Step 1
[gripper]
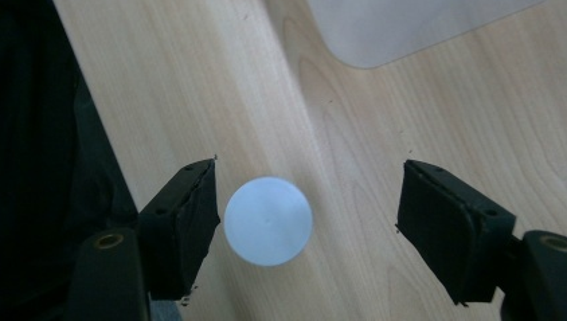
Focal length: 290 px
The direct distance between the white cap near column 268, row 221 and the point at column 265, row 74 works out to 9.9 cm.
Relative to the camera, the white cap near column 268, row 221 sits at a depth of 13.1 cm.
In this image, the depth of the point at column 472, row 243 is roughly 6.7 cm.
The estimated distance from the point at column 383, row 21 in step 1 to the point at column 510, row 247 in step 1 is 16.7 cm.
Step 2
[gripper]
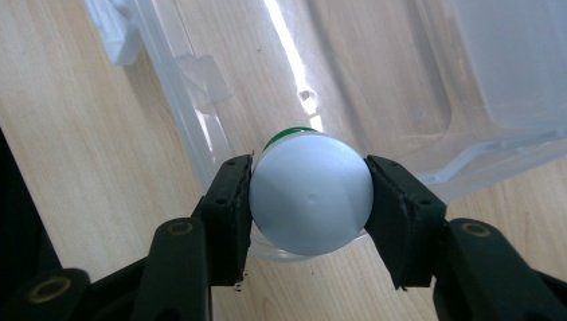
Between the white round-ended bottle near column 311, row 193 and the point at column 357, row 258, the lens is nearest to the white round-ended bottle near column 311, row 193.
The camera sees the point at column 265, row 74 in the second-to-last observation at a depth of 18.6 cm.
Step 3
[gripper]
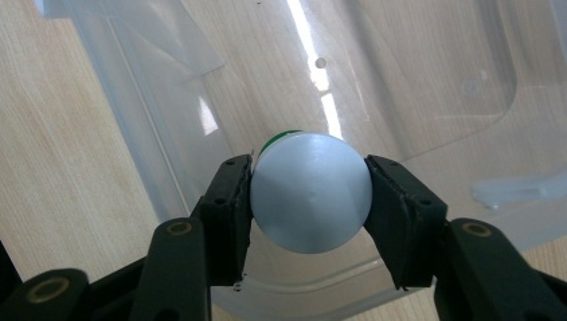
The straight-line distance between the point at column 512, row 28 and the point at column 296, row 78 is 12.9 cm.
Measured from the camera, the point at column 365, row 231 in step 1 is 18.5 cm away.
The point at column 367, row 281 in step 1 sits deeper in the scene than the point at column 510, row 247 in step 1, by 11.8 cm.
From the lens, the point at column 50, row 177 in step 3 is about 17.0 cm away.
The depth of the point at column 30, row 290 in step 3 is 5.3 cm.
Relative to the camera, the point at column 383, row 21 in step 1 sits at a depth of 19.0 cm.
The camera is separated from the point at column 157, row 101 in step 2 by 21.6 cm.
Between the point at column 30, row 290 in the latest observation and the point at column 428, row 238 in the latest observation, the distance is 8.4 cm.
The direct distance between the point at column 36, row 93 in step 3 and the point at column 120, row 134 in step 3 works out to 5.2 cm.
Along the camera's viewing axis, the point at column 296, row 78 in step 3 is 16.8 cm out.
